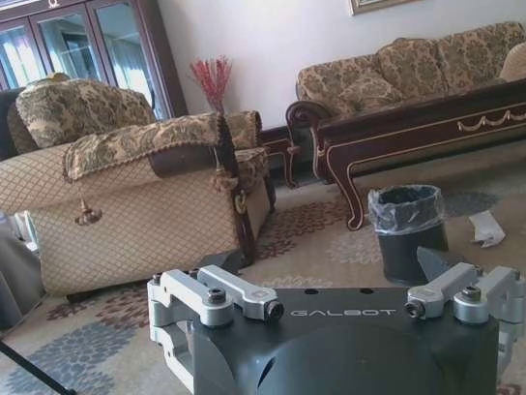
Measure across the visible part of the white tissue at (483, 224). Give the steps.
Actual size ≈ 11.4 cm
Edges: (480, 213), (491, 245)
Size in pixels = √((491 − 480)² + (245 − 213)²) = 34 px
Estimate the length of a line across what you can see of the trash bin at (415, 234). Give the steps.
Actual size ≈ 19.8 cm
Edges: (378, 238), (444, 231)
Size in pixels = √((444 − 378)² + (238 − 231)²) = 66 px
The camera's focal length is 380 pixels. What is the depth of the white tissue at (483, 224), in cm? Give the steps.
Distance = focal length × actual size ÷ size in pixels = 380 × 11.4 ÷ 34 = 127.4 cm
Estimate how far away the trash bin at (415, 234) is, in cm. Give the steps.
Distance = focal length × actual size ÷ size in pixels = 380 × 19.8 ÷ 66 = 114.0 cm
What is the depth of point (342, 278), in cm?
131.4
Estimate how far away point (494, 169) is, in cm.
221.8
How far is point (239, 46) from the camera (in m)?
3.614
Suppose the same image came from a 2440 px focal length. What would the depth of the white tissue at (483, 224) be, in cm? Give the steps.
Distance = focal length × actual size ÷ size in pixels = 2440 × 11.4 ÷ 34 = 818.1 cm
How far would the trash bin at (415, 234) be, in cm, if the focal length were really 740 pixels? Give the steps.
Distance = focal length × actual size ÷ size in pixels = 740 × 19.8 ÷ 66 = 222.0 cm
